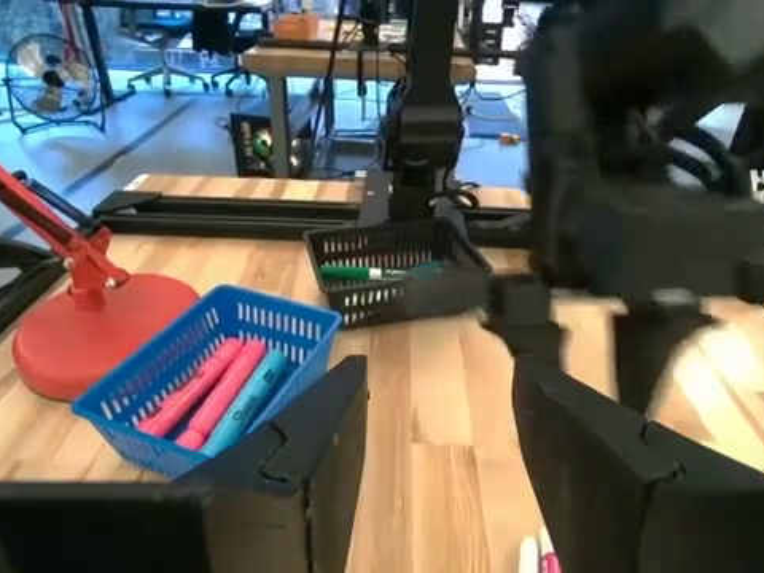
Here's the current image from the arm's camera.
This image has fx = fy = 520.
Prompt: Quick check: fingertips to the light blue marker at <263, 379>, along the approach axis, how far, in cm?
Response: 23.9 cm

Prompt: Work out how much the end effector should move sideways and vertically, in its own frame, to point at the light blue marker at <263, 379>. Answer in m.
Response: left: 0.110 m and down: 0.136 m

